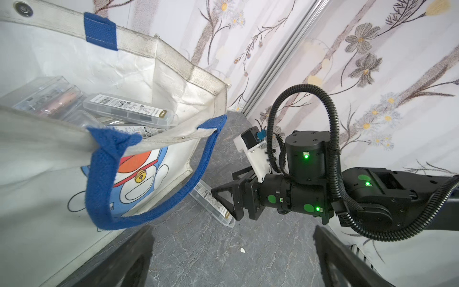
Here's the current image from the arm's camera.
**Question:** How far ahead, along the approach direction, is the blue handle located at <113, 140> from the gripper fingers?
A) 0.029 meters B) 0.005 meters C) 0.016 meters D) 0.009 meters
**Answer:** A) 0.029 meters

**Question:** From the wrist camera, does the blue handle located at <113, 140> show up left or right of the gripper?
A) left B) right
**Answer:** A) left

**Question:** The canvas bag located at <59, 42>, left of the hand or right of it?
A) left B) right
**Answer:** A) left

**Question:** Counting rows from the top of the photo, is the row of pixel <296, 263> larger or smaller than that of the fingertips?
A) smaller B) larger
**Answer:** B) larger

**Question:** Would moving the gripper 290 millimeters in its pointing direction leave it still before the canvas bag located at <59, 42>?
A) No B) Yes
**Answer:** A) No

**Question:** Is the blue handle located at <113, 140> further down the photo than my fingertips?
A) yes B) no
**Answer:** B) no

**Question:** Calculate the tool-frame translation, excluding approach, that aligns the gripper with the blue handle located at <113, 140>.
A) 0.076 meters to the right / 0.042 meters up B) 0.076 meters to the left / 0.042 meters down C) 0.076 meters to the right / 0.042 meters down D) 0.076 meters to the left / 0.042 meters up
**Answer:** D) 0.076 meters to the left / 0.042 meters up

